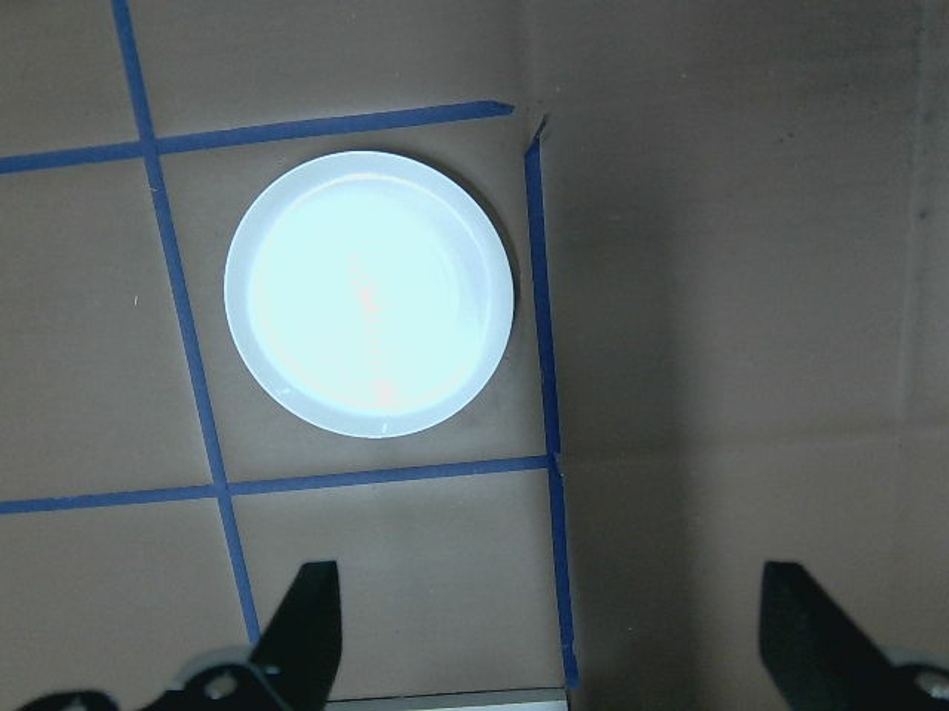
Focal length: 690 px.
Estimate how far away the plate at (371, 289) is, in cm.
45.0
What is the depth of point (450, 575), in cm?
50.9
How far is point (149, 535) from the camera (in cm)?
50.7
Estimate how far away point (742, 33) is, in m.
0.41
